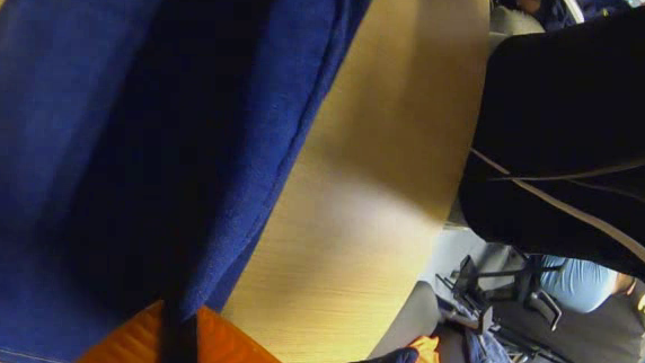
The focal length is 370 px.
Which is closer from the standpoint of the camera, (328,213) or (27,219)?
(27,219)

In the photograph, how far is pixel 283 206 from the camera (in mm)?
294

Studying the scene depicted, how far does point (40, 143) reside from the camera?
0.523 feet

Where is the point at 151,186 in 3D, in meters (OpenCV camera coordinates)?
(-0.101, 0.004, 0.198)

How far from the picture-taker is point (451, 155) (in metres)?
0.424

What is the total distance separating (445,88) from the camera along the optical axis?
39.2cm

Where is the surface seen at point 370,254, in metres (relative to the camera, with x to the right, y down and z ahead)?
(0.055, 0.085, 0.377)

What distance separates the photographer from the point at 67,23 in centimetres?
15.2

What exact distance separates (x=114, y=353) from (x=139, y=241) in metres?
0.126

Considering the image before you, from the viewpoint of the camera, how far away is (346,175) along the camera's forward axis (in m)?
0.326

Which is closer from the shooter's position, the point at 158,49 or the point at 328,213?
the point at 158,49

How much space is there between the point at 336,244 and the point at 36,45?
306 millimetres

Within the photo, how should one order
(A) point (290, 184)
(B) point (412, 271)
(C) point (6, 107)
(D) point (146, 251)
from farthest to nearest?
(B) point (412, 271)
(A) point (290, 184)
(D) point (146, 251)
(C) point (6, 107)

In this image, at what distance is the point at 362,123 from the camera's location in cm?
32.3

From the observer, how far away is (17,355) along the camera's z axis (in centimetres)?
17.6

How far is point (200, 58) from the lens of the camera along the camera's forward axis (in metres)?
0.195

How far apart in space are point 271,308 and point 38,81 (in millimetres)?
288

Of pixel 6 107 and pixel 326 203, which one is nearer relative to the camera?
pixel 6 107

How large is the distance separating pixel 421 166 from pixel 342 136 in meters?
0.124

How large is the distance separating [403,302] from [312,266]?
194 mm

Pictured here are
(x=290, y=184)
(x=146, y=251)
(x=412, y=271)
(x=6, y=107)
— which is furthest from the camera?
(x=412, y=271)

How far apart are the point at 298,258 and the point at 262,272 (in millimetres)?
36

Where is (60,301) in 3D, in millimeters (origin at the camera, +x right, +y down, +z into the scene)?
(-168, 100, 185)
